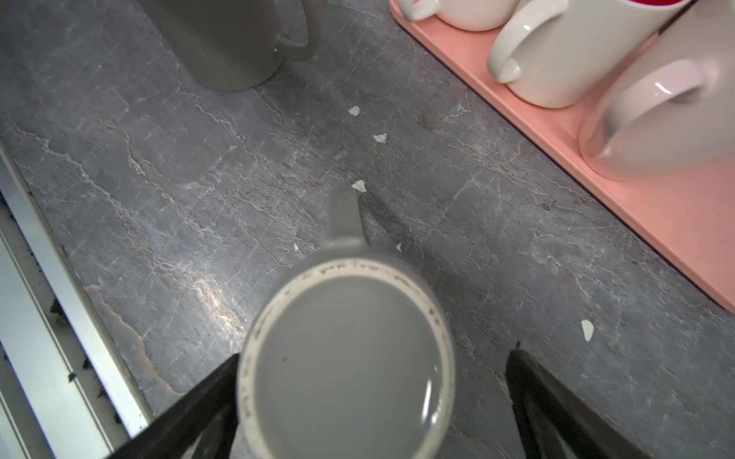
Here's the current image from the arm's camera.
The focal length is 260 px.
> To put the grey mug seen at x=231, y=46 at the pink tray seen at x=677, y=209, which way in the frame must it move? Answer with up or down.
down
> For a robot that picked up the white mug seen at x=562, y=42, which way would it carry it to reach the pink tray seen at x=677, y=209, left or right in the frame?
right
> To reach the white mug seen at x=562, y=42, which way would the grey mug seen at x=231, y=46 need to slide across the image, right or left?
right
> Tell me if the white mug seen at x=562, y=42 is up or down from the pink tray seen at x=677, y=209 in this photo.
up
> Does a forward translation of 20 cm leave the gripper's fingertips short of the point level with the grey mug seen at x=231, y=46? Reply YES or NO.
NO
